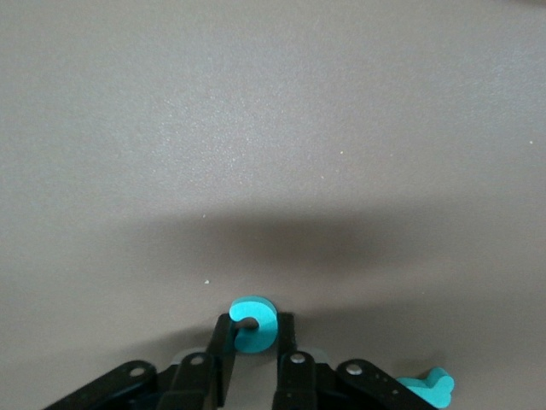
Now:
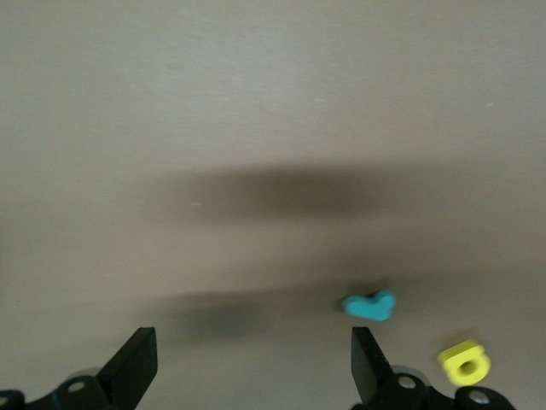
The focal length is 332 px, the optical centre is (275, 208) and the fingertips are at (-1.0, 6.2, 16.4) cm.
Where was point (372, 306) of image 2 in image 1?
[429, 390]
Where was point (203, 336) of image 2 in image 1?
out of view
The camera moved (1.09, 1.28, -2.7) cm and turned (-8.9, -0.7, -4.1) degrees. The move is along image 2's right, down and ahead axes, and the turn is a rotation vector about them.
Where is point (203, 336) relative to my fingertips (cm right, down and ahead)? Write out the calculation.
In image 1: out of view, so can't triangulate
Depth by eye ≈ 20.3 cm
Right of the camera = (x - centre x) × depth / focal length = (203 - 275) × 20.3 / 332 = -4.4 cm
Down from the camera = (y - centre y) × depth / focal length = (336 - 208) × 20.3 / 332 = 7.8 cm
Offset = (right, down, depth) - fingertips = (-4.4, 7.8, 20.3) - (-1.0, 6.2, 16.4) = (-3.4, 1.6, 3.9) cm
Between the fingers? no
